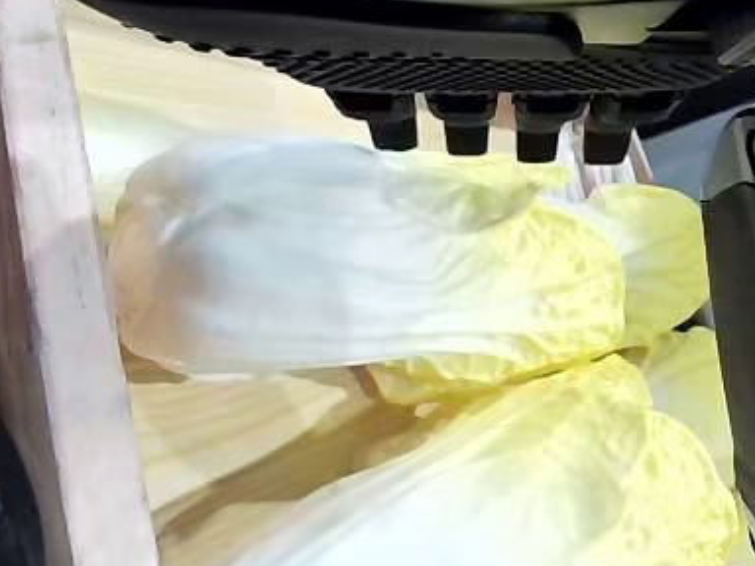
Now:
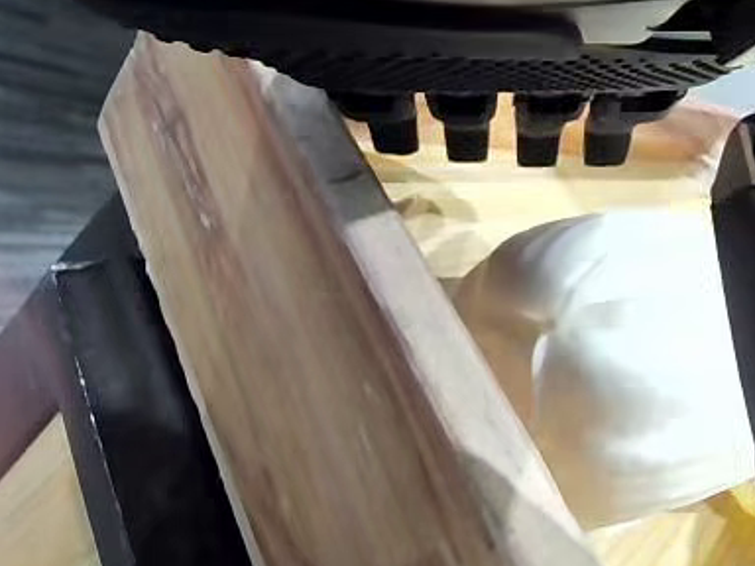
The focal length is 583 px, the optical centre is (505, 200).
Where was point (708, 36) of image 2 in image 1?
on the gripper
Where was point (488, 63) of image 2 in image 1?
on the gripper
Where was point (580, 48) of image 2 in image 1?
on the gripper
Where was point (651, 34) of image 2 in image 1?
on the gripper
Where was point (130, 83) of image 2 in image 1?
out of view
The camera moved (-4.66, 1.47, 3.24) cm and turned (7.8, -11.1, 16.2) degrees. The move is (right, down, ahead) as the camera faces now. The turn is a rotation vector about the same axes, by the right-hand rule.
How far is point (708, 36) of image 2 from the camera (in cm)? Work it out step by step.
Match in image 1: it moves with the camera, so can't triangulate
Estimated depth ≈ 6.6 cm
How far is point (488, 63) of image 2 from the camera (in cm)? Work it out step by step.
Match in image 1: it moves with the camera, so can't triangulate
Estimated depth ≈ 6.8 cm
